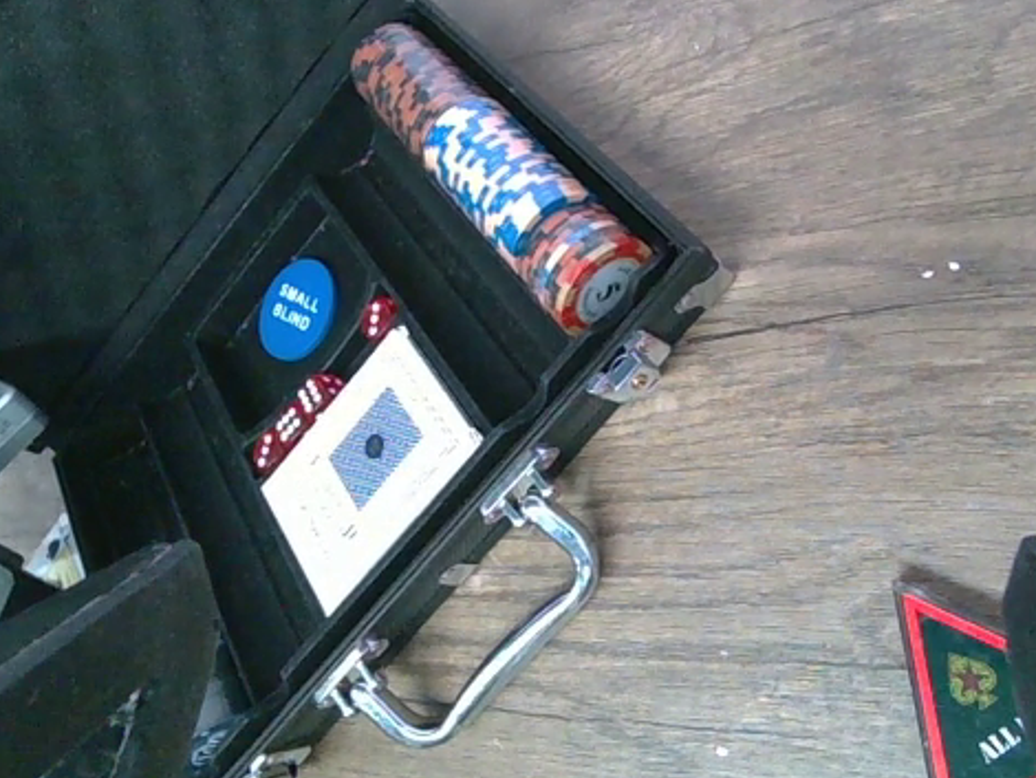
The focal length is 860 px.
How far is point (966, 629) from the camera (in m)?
0.221
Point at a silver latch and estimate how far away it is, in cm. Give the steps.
Location: (633, 373)
Endpoints: (609, 399), (661, 340)
Apparent span = sqrt((661 - 609)^2 + (399 - 340)^2) = 79 px
True span: about 2.7 cm
Depth = focal length * true span / apparent span = 860 * 2.7 / 79 = 29.4 cm
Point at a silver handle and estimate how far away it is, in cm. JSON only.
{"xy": [369, 695], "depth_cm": 29.5}
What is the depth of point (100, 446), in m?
0.424
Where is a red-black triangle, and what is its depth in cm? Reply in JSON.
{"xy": [981, 765], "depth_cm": 21.0}
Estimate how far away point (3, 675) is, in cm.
6.4
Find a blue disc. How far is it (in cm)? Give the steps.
Location: (296, 314)
Endpoints: (275, 355), (321, 264)
Apparent span = sqrt((321 - 275)^2 + (355 - 264)^2) = 102 px
True span: about 4.7 cm
Depth = focal length * true span / apparent span = 860 * 4.7 / 102 = 39.6 cm
